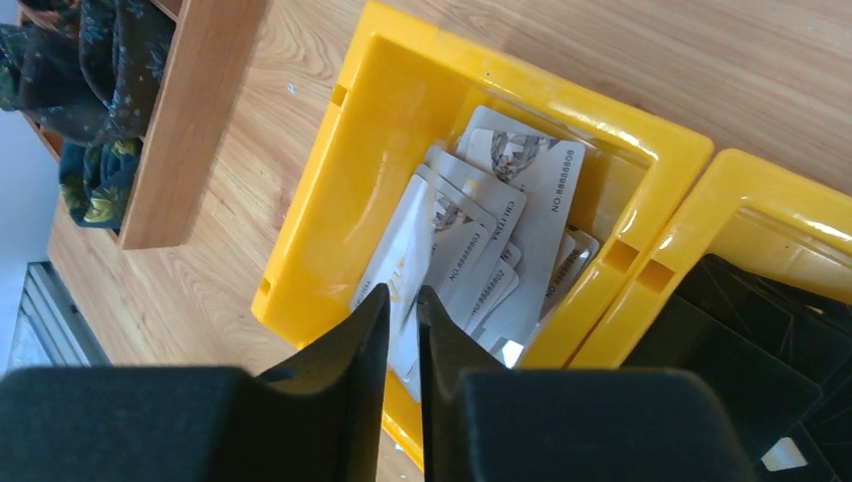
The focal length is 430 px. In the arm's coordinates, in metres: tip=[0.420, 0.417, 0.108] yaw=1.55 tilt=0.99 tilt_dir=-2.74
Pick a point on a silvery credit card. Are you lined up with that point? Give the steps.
Silvery credit card: at (537, 163)
Where the gripper would land, going straight down: (465, 283)
Error right in the picture ≈ 0.030 m
Error up in the picture ≈ 0.051 m
Picture right, in the arm's axes = (cos(yaw), sin(yaw)) = (cos(1.55), sin(1.55)) = (0.021, 1.000)
Picture up, in the arm's axes = (-sin(yaw), cos(yaw)) = (-1.000, 0.021)
Move = error right · picture right + error up · picture up = 0.030 · (0.021, 1.000) + 0.051 · (-1.000, 0.021) = (-0.050, 0.031) m
Target = tip + move = (0.420, 0.417) + (-0.050, 0.031) = (0.370, 0.448) m
Length of the move = √((-0.050)² + 0.031²) = 0.059 m
Lined up (within 0.02 m)? 0.059 ≥ 0.02, so no
